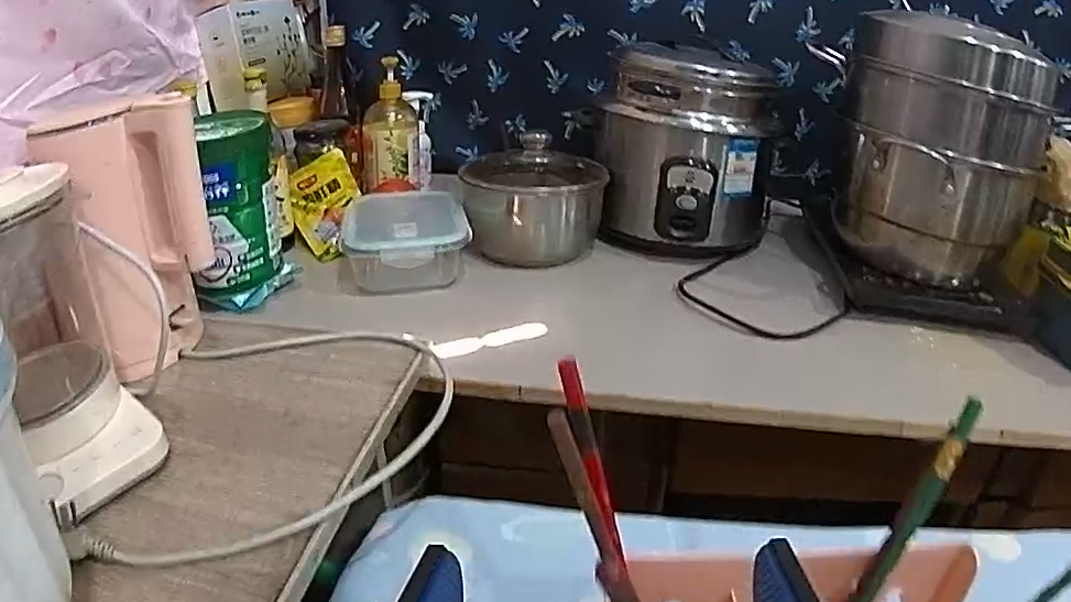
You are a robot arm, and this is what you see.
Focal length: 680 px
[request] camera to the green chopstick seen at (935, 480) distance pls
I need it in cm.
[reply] 27.8
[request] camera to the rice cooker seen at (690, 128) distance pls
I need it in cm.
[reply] 76.7
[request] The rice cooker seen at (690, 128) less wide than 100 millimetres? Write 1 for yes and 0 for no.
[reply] 0
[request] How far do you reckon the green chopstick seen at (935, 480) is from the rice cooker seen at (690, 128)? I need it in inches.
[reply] 23.6
